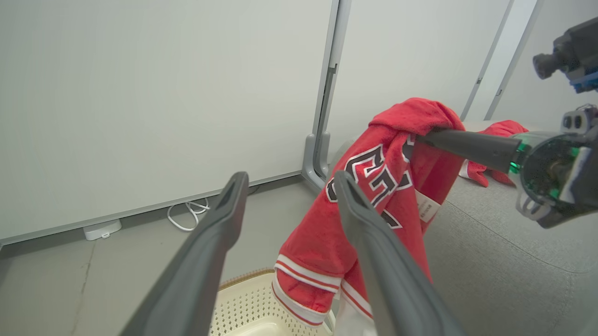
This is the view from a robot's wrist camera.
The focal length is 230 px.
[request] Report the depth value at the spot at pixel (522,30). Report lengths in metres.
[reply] 1.085
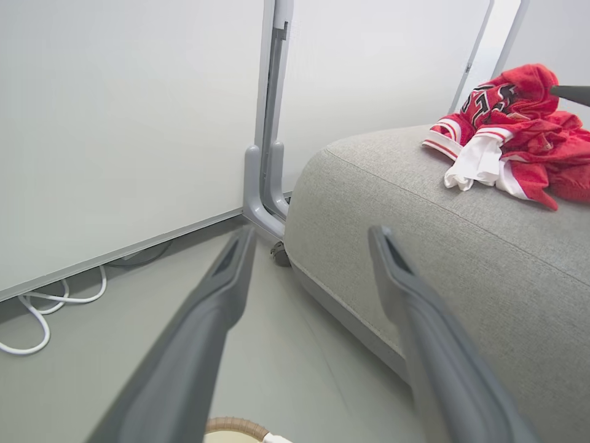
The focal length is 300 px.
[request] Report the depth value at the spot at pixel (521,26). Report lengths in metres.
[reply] 1.060
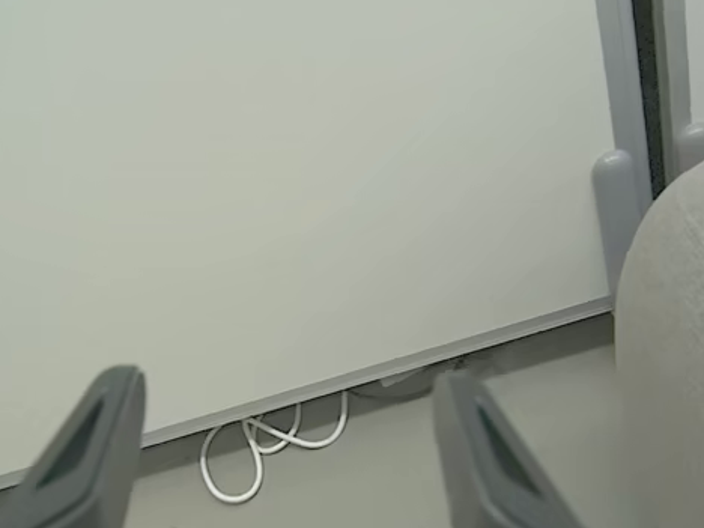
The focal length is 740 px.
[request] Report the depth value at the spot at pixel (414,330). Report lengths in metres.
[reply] 0.821
